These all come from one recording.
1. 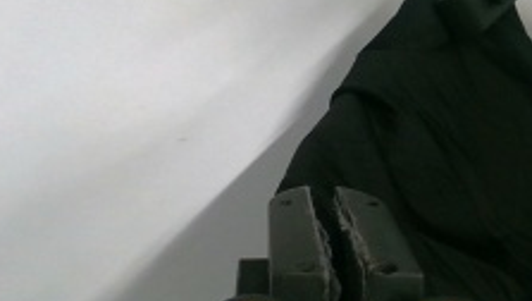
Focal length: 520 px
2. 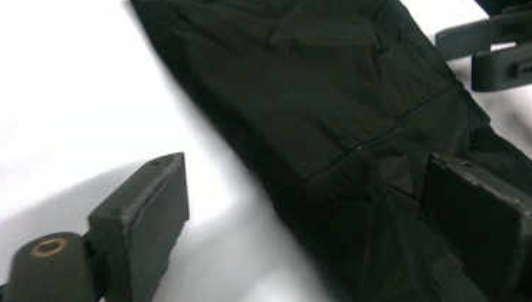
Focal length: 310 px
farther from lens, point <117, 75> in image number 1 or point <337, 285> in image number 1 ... Point <117, 75> in image number 1.
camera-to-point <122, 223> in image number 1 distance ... 16.8 cm.
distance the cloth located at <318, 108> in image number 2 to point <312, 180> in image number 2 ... 4.0 cm.
